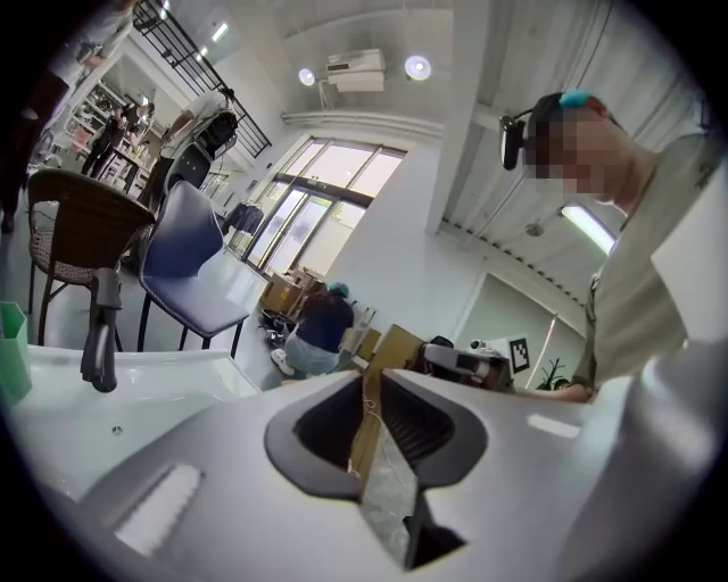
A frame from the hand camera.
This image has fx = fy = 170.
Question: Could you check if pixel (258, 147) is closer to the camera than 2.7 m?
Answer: no

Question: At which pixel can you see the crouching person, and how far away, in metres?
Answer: (320, 331), 1.12 m

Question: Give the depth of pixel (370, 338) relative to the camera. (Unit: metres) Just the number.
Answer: 2.57

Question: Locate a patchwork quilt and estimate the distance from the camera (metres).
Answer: not in this picture

